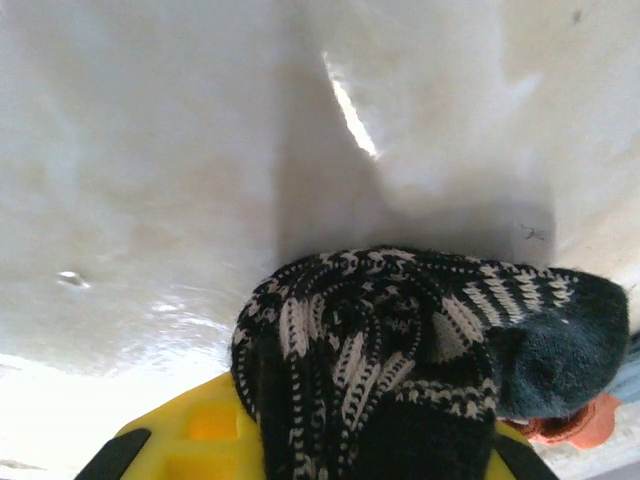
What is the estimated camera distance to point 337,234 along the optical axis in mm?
86

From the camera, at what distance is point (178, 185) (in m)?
0.068

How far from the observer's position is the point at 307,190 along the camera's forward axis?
0.248ft

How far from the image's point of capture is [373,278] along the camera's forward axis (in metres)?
0.081

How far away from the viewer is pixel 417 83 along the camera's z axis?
6.5 cm

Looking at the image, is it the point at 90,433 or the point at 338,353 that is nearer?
the point at 338,353

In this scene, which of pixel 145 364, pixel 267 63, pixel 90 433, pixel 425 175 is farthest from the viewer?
pixel 90 433

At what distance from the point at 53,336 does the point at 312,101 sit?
3.08 inches

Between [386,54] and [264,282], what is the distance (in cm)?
5.0

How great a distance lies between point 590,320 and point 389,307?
4.7 centimetres

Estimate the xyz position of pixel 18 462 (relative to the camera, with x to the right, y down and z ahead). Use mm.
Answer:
(-98, 73, 130)

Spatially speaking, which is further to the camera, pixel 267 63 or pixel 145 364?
pixel 145 364

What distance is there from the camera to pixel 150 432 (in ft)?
0.204

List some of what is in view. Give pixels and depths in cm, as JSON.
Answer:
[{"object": "black striped sock", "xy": [400, 340], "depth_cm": 7.8}]

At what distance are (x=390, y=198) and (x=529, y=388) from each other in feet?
0.243

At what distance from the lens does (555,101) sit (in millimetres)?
74

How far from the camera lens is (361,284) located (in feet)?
0.267

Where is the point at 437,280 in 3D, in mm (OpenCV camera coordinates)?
(25, 7, 79)
